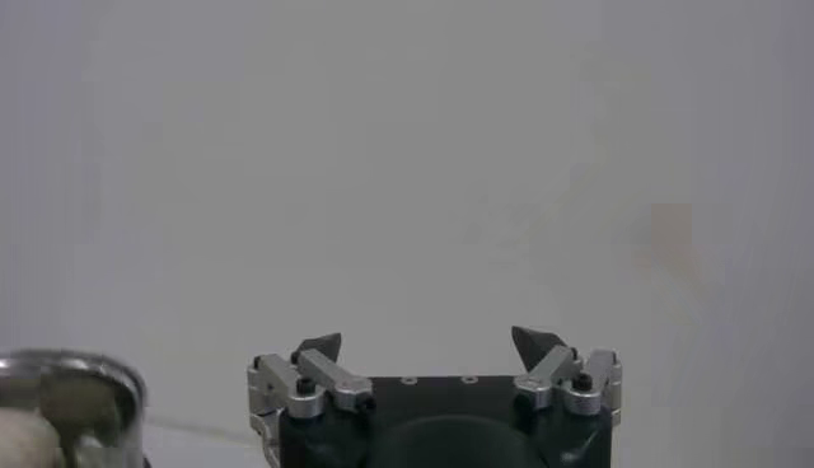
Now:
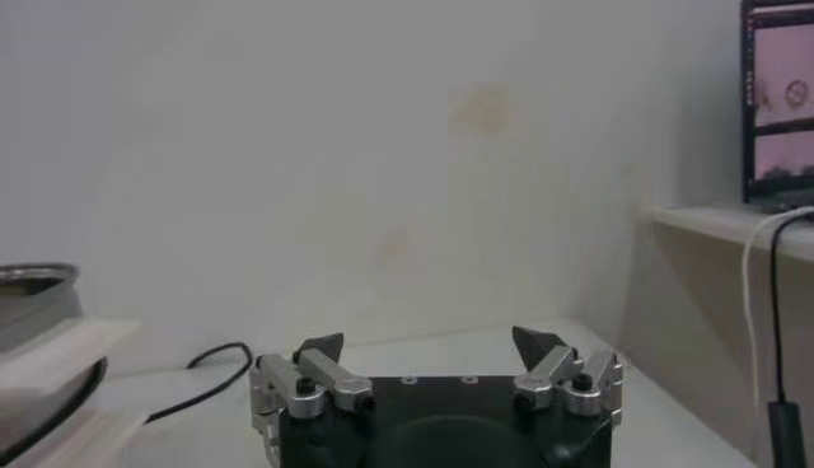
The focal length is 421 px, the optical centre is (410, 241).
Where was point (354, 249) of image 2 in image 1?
[461, 366]
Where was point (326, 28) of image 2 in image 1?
[475, 117]
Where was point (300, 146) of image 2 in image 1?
[422, 242]
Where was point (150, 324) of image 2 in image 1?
[241, 391]
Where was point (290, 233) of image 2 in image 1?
[394, 333]
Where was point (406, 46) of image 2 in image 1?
[568, 145]
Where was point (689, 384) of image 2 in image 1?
out of view
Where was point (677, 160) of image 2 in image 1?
out of view
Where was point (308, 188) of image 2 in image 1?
[422, 289]
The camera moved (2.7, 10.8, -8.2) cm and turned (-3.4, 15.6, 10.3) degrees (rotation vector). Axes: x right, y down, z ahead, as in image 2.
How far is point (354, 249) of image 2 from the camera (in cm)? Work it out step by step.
Match in image 1: (461, 366)
Lens distortion: small
With the camera's turn undone = (461, 366) rotated by (3.4, -15.6, -10.3) degrees = (365, 338)
Shift in y = 338 - 249 = 89 px
Pixels from centre = 338 - 241 = 97 px
Depth = (focal length · move down - pixels from centre · move ahead) / shift = (421 · 10.8 - 97 · (-8.2)) / 89 = (4546.8 - (-795.4)) / 89 = 5342.2 / 89 = 60.0 cm
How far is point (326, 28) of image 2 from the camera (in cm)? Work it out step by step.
Match in image 1: (475, 117)
Lens distortion: small
With the camera's turn undone = (475, 117) rotated by (3.4, -15.6, -10.3) degrees = (334, 90)
Shift in y = 90 - 28 = 62 px
Pixels from centre = 90 - 241 = -151 px
Depth = (focal length · move down - pixels from centre · move ahead) / shift = (421 · 10.8 - (-151) · (-8.2)) / 62 = (4546.8 - 1238.2) / 62 = 3308.6 / 62 = 53.4 cm
